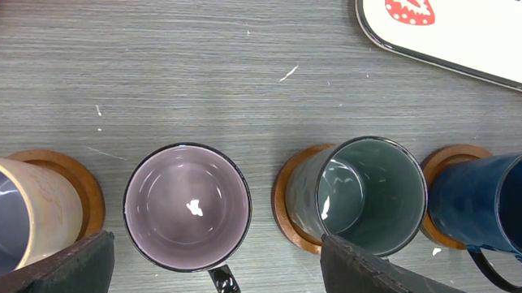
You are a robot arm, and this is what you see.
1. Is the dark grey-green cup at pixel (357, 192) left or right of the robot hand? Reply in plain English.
Compared with the jaws, the dark grey-green cup at pixel (357, 192) is off to the right.
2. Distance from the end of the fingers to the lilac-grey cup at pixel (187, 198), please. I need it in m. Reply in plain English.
The lilac-grey cup at pixel (187, 198) sits 0.182 metres from the gripper's fingertips.
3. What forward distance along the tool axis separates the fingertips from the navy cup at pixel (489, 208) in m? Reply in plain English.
Only counting the approach direction, the navy cup at pixel (489, 208) is forward of the fingertip plane by 0.092 metres.
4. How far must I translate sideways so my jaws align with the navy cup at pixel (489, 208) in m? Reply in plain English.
The TCP must translate sideways to align with the navy cup at pixel (489, 208), by 0.220 metres right.
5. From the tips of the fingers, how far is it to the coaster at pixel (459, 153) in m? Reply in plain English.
Measured from the fingertips, the coaster at pixel (459, 153) is 0.331 metres away.
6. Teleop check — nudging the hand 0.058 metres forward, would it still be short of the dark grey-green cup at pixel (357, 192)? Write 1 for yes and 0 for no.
1
